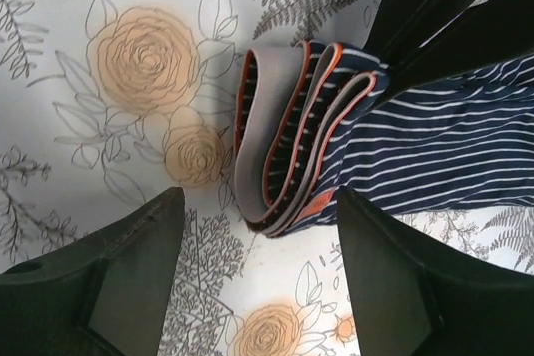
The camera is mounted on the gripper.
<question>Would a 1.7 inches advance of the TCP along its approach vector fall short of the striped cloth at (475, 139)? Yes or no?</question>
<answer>Yes.</answer>
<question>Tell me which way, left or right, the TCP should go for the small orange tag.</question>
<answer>Right.</answer>
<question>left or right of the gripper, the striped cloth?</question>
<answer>Right.</answer>
